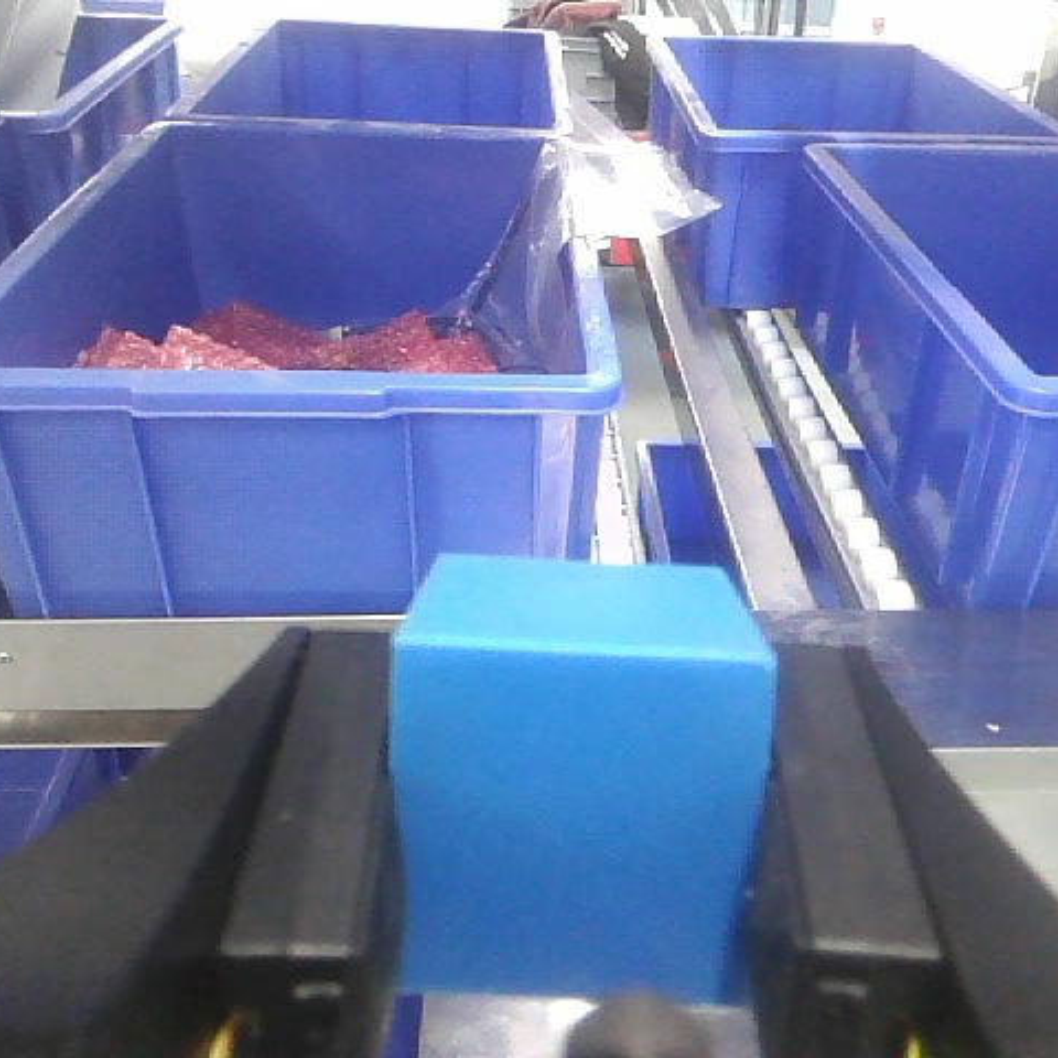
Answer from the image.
The blue block at (585, 706) measures 3.3 centimetres across.
